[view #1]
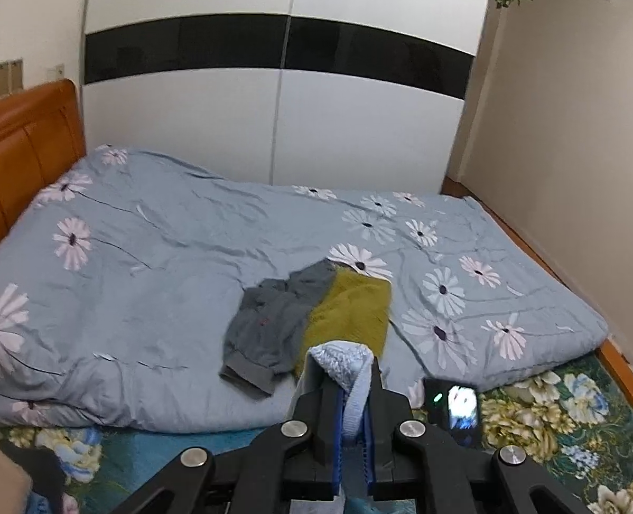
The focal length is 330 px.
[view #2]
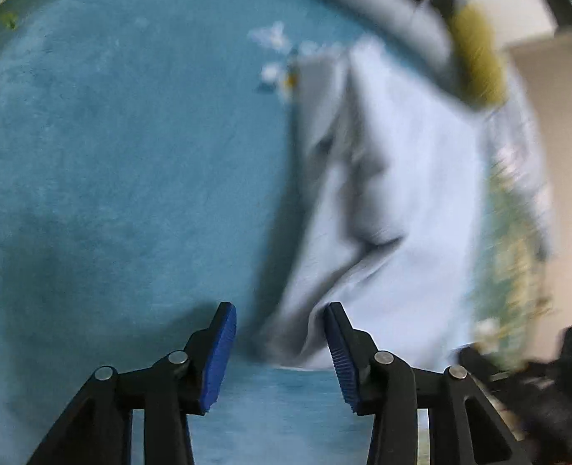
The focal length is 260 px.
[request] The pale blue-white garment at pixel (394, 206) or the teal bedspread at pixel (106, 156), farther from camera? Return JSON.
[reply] {"result": "pale blue-white garment"}
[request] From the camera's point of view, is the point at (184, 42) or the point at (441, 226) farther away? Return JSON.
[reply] {"result": "point at (441, 226)"}
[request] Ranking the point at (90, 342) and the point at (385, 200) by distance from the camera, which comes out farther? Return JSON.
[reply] {"result": "point at (385, 200)"}
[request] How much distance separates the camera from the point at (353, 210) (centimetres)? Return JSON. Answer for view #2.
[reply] {"result_cm": 11.8}
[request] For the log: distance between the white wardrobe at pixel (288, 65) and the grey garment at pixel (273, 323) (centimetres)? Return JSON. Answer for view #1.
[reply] {"result_cm": 125.1}
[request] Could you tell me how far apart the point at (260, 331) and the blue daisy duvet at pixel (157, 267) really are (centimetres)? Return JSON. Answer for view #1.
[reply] {"result_cm": 45.1}
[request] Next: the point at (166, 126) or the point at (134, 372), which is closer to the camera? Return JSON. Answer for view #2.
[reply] {"result": "point at (134, 372)"}
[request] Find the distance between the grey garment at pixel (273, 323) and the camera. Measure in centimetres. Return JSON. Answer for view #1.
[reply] {"result_cm": 71.3}
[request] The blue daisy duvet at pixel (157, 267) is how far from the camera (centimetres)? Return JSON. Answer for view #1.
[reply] {"result_cm": 92.0}
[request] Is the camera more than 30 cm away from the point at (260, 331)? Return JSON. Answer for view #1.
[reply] {"result": true}
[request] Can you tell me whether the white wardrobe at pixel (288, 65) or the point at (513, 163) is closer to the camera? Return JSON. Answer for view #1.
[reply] {"result": "white wardrobe at pixel (288, 65)"}
